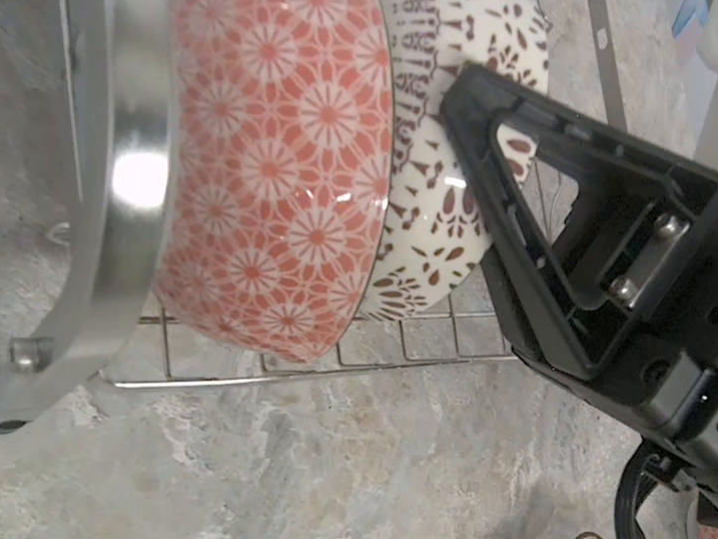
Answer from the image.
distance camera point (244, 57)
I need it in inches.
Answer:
6.4 inches
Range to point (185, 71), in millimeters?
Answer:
167 millimeters
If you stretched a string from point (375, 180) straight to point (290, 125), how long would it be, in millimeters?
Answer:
22 millimeters
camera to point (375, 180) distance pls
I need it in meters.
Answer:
0.166 meters
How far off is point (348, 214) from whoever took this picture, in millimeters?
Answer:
167 millimeters
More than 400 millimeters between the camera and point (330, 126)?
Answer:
Nope
